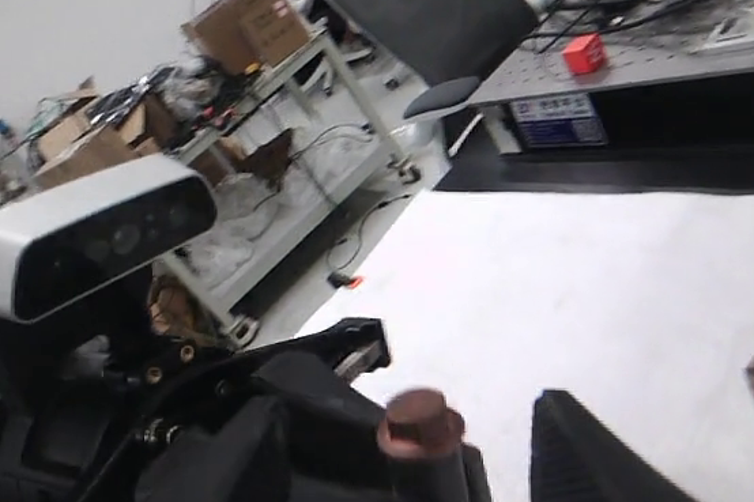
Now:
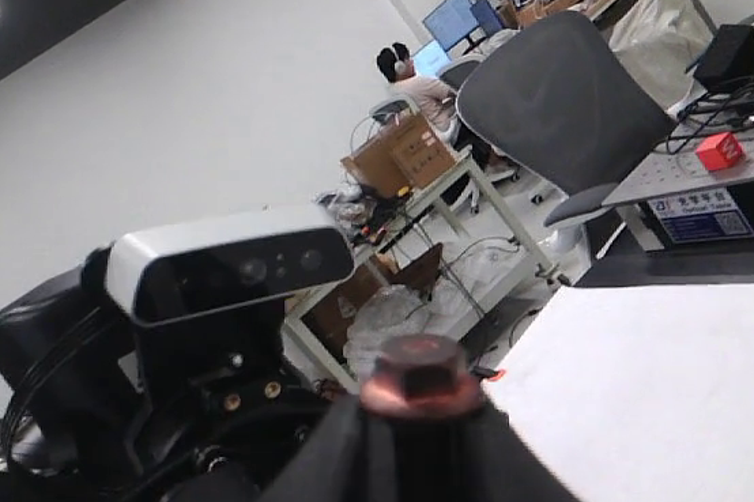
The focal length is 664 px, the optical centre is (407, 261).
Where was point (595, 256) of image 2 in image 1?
[448, 151]
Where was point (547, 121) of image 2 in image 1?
[409, 3]
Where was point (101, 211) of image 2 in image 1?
out of view
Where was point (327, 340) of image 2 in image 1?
hidden
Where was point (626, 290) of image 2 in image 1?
[484, 194]
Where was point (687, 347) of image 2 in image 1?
[541, 256]
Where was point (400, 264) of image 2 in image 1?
[247, 150]
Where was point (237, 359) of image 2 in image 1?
moved
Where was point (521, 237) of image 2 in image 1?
[376, 125]
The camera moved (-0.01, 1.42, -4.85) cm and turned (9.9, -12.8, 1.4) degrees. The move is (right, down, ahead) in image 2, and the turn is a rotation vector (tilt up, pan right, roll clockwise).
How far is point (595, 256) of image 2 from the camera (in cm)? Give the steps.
Same point in image 1: (448, 151)
Lens distortion: small
With the camera's turn undone = (448, 151) rotated by (-9.9, 12.8, -1.4) degrees = (599, 262)
Shift in y = 262 - 256 = 6 px, too small to triangulate
Depth by eye ≈ 165.6 cm
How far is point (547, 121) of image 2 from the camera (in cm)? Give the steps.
Same point in image 1: (409, 3)
Lens distortion: small
With the camera's turn undone = (409, 3) rotated by (-9.9, 12.8, -1.4) degrees = (552, 122)
Shift in x = 552 - 547 = 5 px, too small to triangulate
Depth by eye ≈ 159.7 cm
